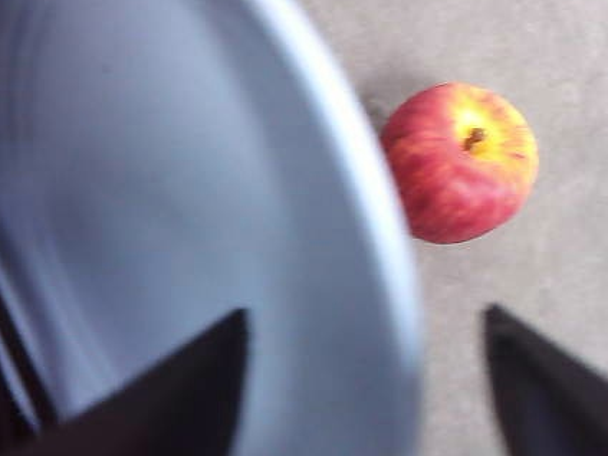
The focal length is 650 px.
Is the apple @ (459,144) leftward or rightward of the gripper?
right

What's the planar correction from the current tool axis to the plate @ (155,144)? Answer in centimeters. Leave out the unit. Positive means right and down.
-6, -2

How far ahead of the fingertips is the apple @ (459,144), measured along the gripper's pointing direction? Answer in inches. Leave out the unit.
7

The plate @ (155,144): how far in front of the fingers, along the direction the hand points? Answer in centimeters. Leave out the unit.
7

